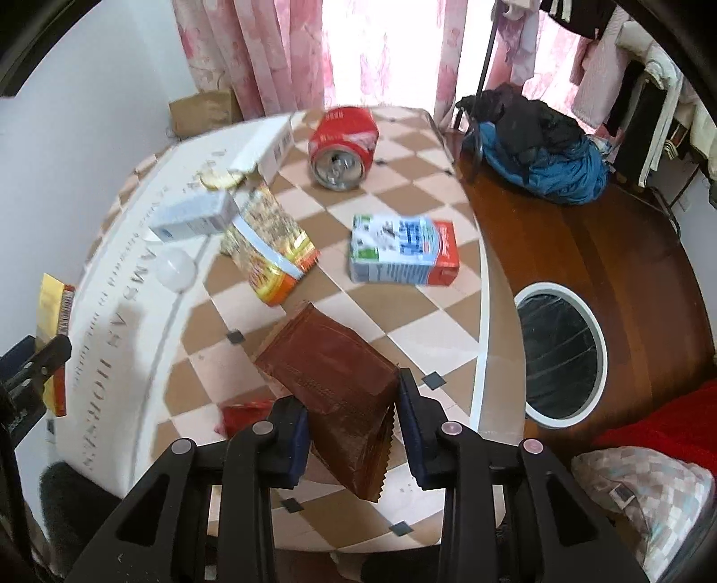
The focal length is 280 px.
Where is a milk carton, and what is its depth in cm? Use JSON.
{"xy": [403, 256], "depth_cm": 20.4}
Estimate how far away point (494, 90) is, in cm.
73.6
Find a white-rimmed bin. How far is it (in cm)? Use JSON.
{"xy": [560, 354], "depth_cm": 45.8}
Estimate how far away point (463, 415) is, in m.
0.183
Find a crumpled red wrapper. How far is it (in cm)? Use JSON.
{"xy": [244, 415], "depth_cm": 13.4}
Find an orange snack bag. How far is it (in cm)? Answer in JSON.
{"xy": [268, 249], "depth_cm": 20.8}
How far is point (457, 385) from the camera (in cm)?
19.3
